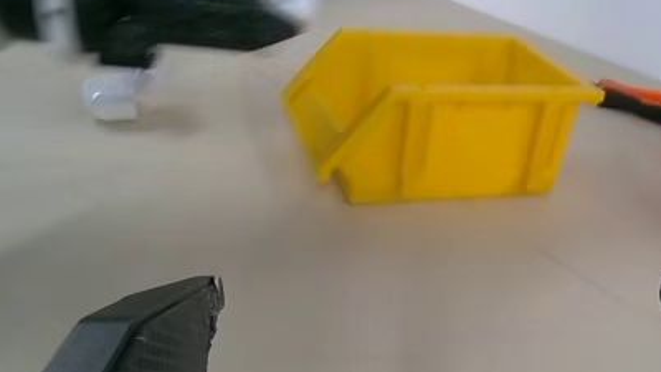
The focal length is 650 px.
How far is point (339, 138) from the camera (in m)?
0.386
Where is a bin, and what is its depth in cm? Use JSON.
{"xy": [408, 116], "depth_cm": 38.0}
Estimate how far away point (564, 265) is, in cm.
39.1
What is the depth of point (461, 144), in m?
0.410
